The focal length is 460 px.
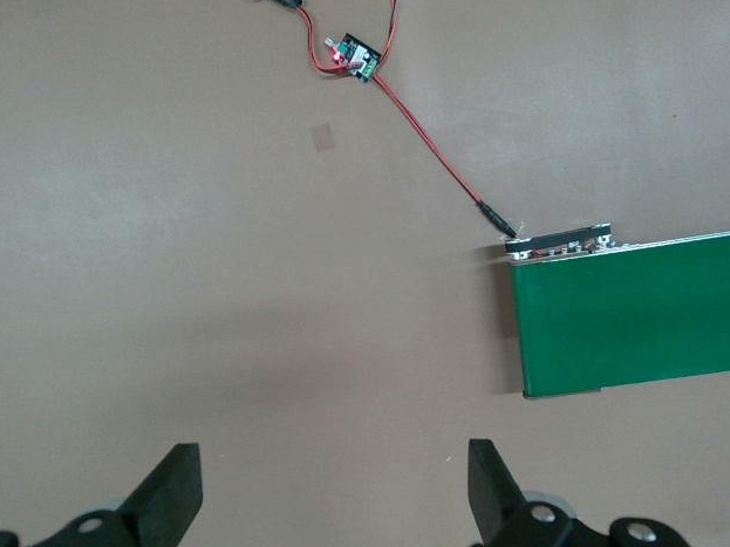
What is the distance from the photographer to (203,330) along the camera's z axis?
22.97 inches

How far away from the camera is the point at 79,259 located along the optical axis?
581mm

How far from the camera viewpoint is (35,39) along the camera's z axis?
54.7cm

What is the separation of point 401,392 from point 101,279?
41.3 cm

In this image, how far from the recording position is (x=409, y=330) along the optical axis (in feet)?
1.862

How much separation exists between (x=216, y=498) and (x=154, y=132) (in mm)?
487

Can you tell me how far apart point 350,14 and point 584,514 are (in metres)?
0.690

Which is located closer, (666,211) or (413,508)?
(666,211)

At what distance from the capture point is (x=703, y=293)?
0.472 metres

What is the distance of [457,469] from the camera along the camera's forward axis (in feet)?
1.933

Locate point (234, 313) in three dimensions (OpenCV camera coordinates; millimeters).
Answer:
(-166, 51, 578)

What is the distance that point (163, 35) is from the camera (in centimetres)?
53.8

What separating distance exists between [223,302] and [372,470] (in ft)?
0.964

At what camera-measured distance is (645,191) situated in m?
0.529

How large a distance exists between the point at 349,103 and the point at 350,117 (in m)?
0.016

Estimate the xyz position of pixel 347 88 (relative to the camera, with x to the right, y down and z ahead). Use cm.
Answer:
(-2.1, -21.7, 53.3)

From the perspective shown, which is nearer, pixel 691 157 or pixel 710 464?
pixel 691 157

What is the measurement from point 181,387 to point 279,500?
204 mm

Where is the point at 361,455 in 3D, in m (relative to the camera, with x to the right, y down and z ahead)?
(-0.005, 0.240, 0.594)

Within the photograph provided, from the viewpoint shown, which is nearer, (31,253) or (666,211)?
(666,211)

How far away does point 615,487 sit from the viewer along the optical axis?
1.902ft
